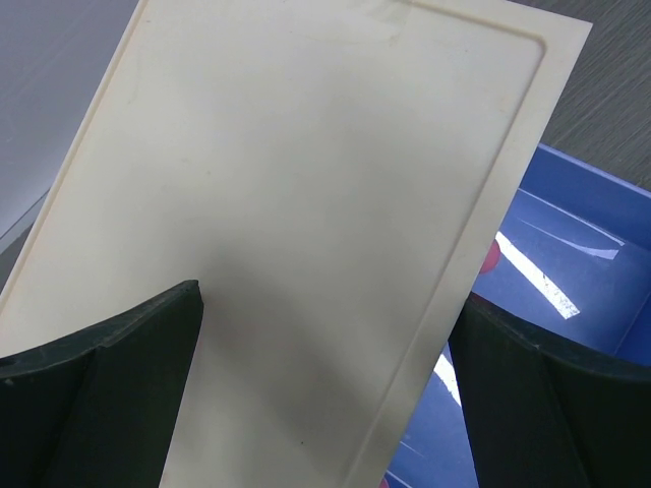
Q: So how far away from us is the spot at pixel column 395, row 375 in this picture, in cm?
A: 12.5
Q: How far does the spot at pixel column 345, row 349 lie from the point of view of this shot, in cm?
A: 13.0
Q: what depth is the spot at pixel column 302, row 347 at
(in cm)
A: 13.4
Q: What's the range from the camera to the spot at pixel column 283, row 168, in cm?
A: 14.0
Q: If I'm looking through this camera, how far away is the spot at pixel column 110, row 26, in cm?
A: 39.0
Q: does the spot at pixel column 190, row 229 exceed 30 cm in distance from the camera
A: no
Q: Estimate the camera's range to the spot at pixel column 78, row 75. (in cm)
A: 40.5
